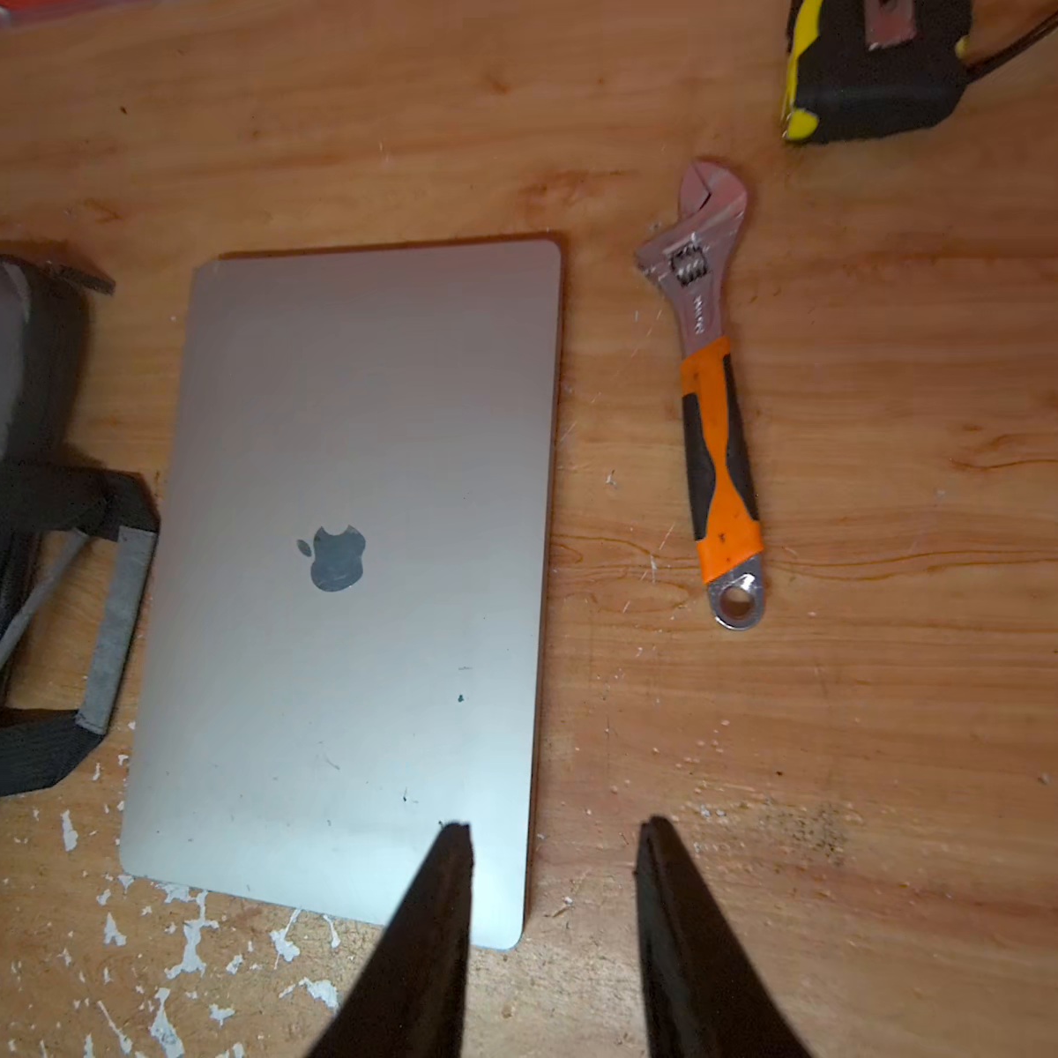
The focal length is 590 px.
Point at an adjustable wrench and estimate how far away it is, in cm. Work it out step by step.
Position in the image: (714, 403)
Endpoints: (690, 165), (710, 610)
Size in pixels = √((710 - 690)² + (610 - 165)²) = 445 px
Real size ≈ 19.2 cm
Distance = focal length · real size / size in pixels = 590 · 19.2 / 445 = 25.5 cm
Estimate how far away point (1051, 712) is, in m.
0.230
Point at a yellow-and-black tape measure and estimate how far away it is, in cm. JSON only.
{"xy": [870, 73], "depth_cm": 24.8}
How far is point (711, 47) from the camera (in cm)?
29.1
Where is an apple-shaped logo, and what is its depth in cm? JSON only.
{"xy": [333, 555], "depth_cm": 30.7}
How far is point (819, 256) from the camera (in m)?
0.269
